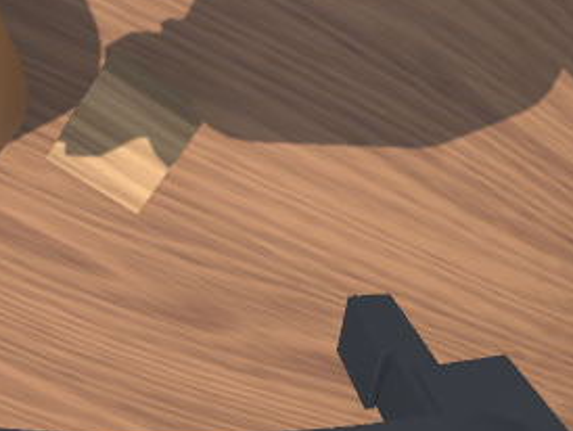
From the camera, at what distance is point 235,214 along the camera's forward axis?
0.673 ft

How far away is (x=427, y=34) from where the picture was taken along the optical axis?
191 millimetres

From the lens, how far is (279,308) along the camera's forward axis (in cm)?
22.6

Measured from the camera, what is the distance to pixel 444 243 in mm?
228

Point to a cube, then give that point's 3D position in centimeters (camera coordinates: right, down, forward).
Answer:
(124, 132), at (-4.4, -2.2, 15.4)

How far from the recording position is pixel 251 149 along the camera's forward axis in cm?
19.6

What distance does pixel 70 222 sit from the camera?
0.195 metres

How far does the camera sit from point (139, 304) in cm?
21.4
